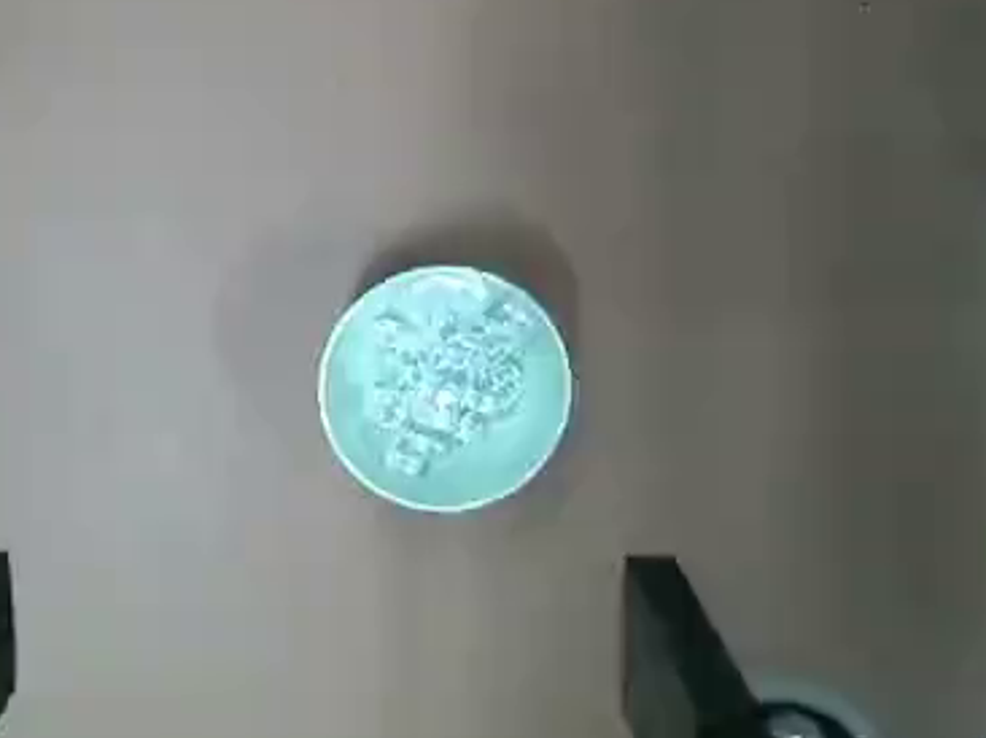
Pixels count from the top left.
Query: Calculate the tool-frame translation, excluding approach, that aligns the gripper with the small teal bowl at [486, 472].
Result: 61 mm to the right; 137 mm down
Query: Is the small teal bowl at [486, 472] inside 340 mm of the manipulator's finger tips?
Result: nope
